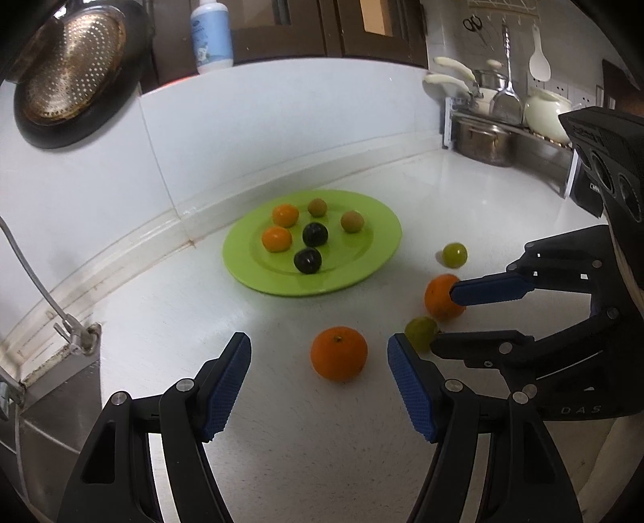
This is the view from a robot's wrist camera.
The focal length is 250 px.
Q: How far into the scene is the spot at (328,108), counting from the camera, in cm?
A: 38.1
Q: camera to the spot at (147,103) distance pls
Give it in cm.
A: 21.3
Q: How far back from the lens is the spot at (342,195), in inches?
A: 14.3
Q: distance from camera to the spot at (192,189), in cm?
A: 32.7
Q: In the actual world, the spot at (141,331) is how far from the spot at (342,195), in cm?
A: 33.5
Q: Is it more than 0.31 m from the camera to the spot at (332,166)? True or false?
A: true
